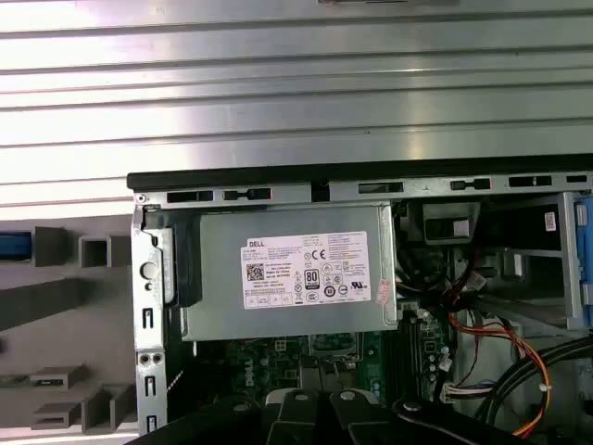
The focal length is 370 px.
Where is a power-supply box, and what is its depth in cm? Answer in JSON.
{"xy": [286, 273], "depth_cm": 22.2}
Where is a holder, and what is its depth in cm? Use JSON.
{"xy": [53, 282], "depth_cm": 33.5}
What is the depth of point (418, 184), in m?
0.216
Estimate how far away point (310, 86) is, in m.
0.387
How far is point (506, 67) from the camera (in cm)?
39.2
